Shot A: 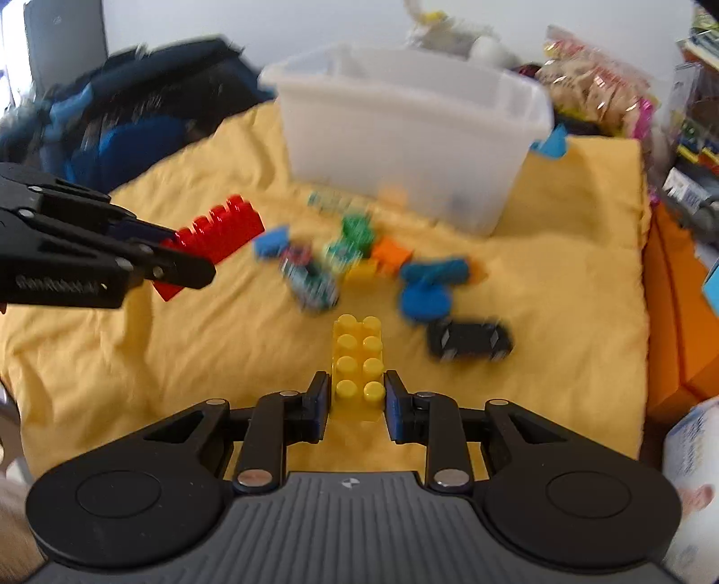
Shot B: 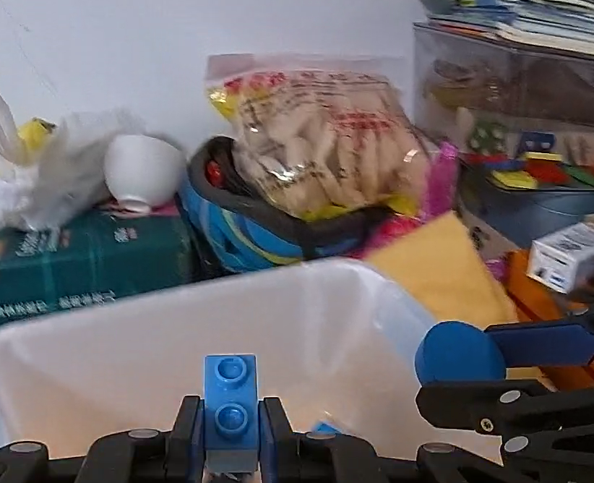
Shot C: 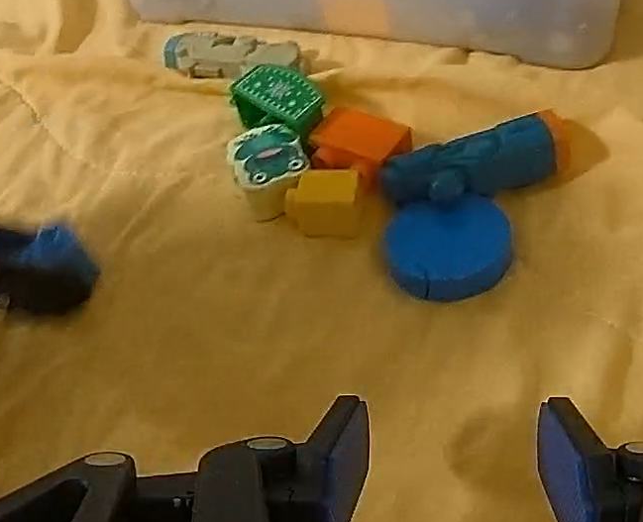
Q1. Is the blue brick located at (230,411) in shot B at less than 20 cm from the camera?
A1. Yep.

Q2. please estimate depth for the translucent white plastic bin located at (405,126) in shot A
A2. Estimated at 25.1 cm.

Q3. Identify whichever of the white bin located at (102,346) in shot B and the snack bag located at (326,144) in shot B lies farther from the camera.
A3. The farther one is the snack bag.

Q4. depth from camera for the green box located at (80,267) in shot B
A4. Its depth is about 50.5 cm.

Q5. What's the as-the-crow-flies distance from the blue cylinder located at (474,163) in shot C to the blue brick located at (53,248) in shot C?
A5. I'd say 13.6 cm.

